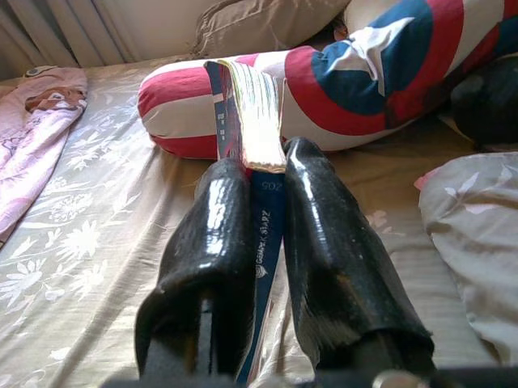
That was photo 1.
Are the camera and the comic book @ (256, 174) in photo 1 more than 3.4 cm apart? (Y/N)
Y
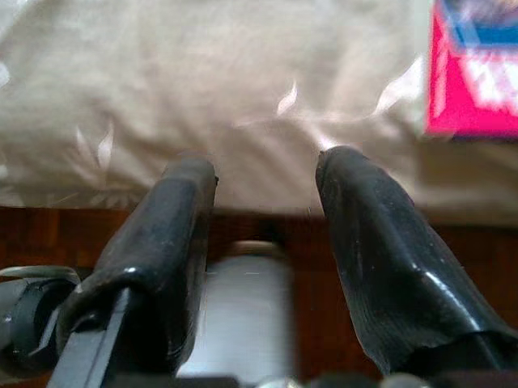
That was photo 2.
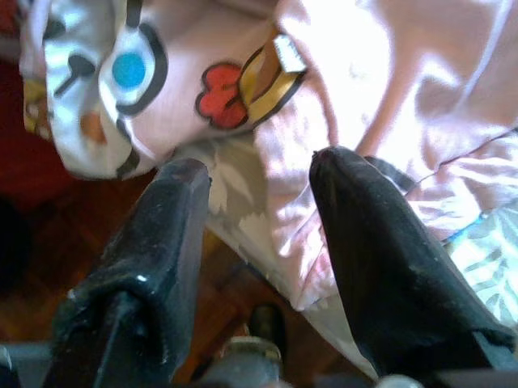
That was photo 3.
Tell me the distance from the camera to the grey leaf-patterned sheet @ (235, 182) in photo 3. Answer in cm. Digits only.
28.1
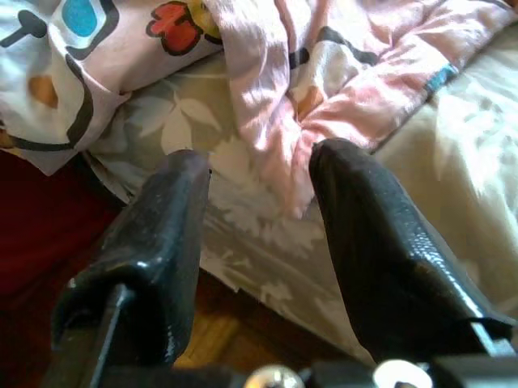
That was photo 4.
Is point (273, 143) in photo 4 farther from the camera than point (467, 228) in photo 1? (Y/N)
N
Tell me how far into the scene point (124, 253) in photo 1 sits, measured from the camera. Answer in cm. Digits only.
55.7
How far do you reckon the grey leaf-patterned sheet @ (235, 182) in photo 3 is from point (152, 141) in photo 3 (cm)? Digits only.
7.6
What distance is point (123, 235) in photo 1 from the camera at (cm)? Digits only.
58.9
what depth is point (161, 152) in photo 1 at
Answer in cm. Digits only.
77.1
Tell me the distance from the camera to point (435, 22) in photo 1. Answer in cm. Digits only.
51.5
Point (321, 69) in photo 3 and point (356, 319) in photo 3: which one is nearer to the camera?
point (356, 319) in photo 3
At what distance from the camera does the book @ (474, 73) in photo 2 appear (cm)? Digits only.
20.1
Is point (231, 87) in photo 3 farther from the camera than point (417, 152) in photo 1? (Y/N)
N
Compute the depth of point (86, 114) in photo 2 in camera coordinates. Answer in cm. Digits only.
24.6
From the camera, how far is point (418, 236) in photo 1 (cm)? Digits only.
48.9
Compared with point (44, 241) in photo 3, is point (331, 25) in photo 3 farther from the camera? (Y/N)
N
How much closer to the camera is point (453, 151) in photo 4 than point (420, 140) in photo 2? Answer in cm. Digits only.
3.7
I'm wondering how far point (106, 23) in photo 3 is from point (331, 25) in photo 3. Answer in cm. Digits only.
15.8
